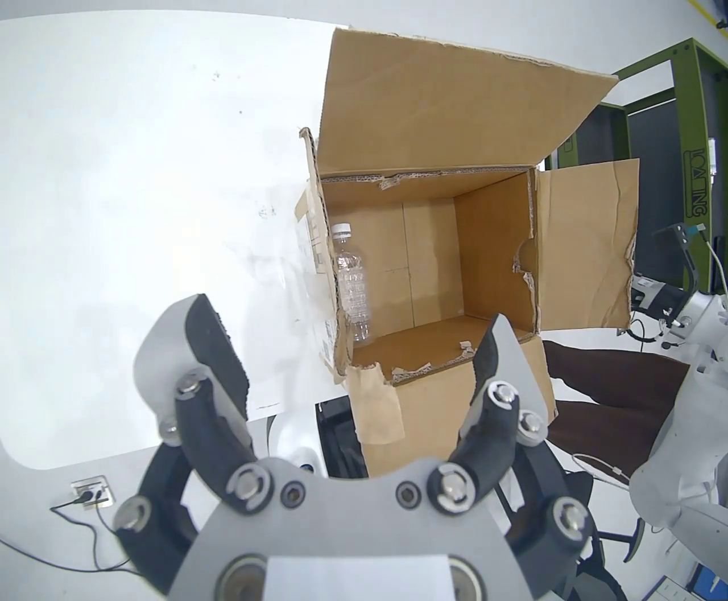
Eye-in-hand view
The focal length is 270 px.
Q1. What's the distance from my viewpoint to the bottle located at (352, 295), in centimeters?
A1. Around 42.1 centimeters.

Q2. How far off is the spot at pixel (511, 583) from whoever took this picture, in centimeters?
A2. Around 4.6 centimeters.

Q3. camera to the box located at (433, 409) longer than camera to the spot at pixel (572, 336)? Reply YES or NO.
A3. NO.

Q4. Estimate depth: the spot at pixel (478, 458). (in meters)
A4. Around 0.068 meters.

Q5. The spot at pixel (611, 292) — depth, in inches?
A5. Around 14.2 inches.

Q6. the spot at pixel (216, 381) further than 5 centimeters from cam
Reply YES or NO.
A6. YES.

